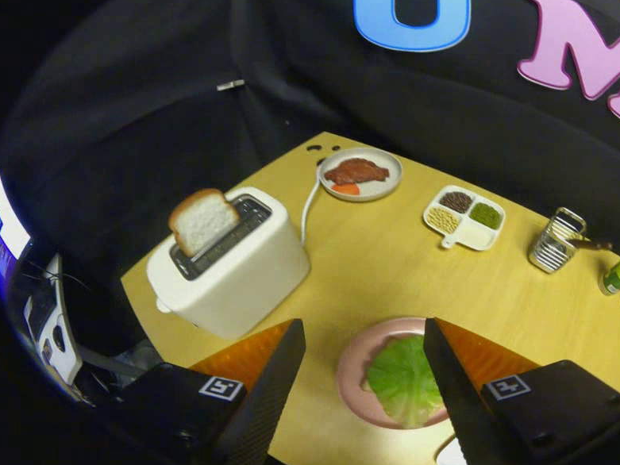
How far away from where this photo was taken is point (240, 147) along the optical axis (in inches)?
38.85

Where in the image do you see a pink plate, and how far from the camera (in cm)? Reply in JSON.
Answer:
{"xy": [349, 371], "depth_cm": 31.5}

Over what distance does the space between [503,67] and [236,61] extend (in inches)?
34.88

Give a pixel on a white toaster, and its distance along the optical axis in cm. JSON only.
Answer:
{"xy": [236, 275], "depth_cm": 31.2}

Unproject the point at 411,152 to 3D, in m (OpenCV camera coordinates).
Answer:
(0.286, -0.268, 0.680)

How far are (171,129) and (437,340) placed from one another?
99.4 centimetres

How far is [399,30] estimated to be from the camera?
0.39 m

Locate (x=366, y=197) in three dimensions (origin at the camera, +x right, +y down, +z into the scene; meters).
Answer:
(0.120, -0.086, 0.547)

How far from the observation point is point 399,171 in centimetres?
59.3

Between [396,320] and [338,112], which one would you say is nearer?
[396,320]

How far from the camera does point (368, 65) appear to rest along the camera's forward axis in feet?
1.77

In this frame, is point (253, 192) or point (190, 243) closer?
point (190, 243)

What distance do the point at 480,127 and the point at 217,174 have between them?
3.022ft

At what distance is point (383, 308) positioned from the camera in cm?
39.1

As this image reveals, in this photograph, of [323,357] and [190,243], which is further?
[323,357]

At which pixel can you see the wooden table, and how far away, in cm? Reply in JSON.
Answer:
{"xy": [379, 275], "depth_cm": 43.3}

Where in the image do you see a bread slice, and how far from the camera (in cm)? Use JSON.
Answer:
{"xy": [202, 220], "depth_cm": 31.6}

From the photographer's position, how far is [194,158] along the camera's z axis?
88.3 cm

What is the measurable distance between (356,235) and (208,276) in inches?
12.07

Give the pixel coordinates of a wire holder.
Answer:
[556, 241]

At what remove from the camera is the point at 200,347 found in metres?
0.39

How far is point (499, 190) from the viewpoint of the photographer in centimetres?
54.2
